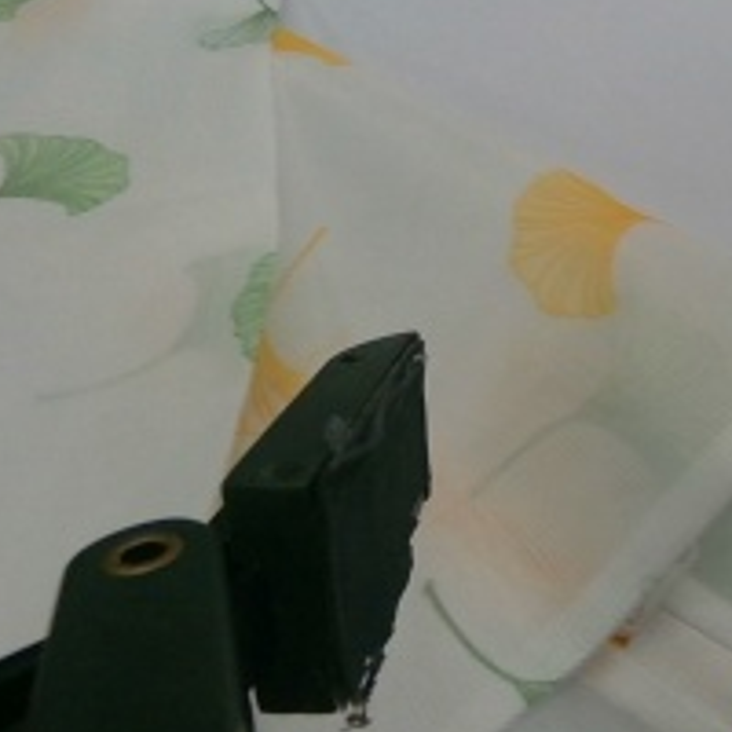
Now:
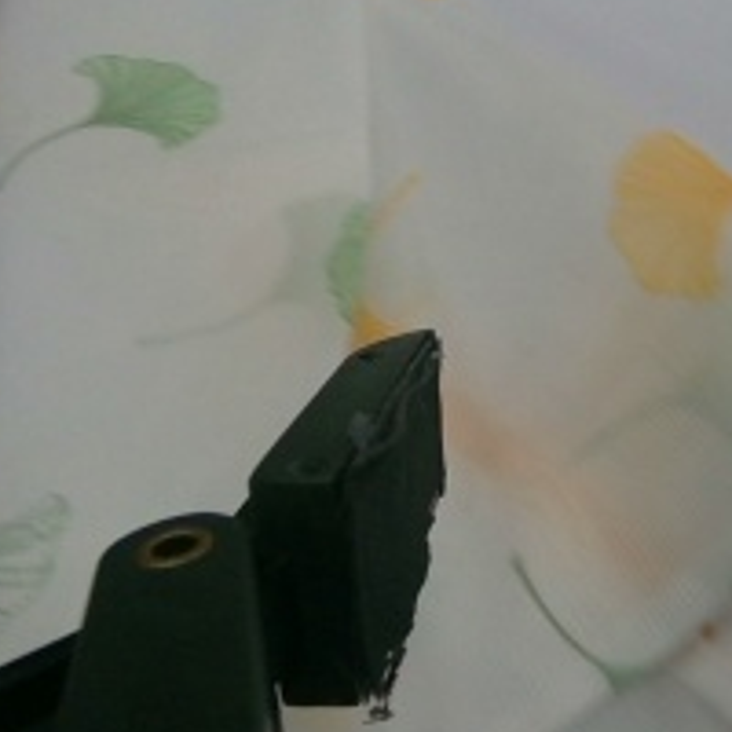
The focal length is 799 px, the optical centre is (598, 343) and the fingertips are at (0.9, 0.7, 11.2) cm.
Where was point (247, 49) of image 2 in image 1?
[157, 121]
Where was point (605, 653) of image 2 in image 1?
[519, 669]
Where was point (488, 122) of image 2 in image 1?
[394, 174]
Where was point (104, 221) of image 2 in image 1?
[6, 287]
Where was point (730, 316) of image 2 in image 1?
[629, 332]
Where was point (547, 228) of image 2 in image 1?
[451, 265]
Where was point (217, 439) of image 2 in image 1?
[115, 488]
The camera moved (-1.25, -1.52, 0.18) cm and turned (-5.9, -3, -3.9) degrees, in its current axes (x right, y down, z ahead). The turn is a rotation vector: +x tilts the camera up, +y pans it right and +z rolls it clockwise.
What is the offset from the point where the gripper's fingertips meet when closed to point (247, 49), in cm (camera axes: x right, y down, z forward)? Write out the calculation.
Same point in image 1: (157, 121)
Lens distortion: small
With the camera's turn undone = (157, 121) rotated by (5.9, 3, 3.9) degrees = (214, 8)
Parallax in y = 8 - 49 = -41 px
Pixels from centre = 8 - 343 = -335 px
Depth = (focal length · move down - pixels from centre · move ahead) / parallax = (799 · (-1.52) - (-335) · 0.18) / (-41) = (-1214.48 - (-60.3)) / (-41) = -1154.18 / (-41) = 28.2 cm
Right of the camera = (x - centre x) · depth / focal length = (247 - 598) · 28.2 / 799 = -12.4 cm
Down from the camera = (y - centre y) · depth / focal length = (49 - 343) · 28.2 / 799 = -10.4 cm
Offset = (right, down, depth) - fingertips = (-12.4, -10.4, 28.2) - (0.9, 0.7, 11.2) = (-13.3, -11.1, 17.0) cm
Would the fingertips close on that exact spot? no
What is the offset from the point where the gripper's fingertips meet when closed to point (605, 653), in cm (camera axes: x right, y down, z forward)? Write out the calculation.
Same point in image 1: (519, 669)
Lens distortion: small
With the camera's turn undone = (519, 669) rotated by (5.9, 3, 3.9) degrees = (545, 571)
Parallax in y = 571 - 653 = -82 px
Pixels from centre = 571 - 343 = 228 px
Depth = (focal length · move down - pixels from centre · move ahead) / parallax = (799 · (-1.52) - 228 · 0.18) / (-82) = (-1214.48 - 41.04) / (-82) = -1255.52 / (-82) = 15.3 cm
Right of the camera = (x - centre x) · depth / focal length = (605 - 598) · 15.3 / 799 = 0.1 cm
Down from the camera = (y - centre y) · depth / focal length = (653 - 343) · 15.3 / 799 = 5.9 cm
Offset = (right, down, depth) - fingertips = (0.1, 5.9, 15.3) - (0.9, 0.7, 11.2) = (-0.8, 5.2, 4.1) cm
Would the fingertips close on that exact spot? no
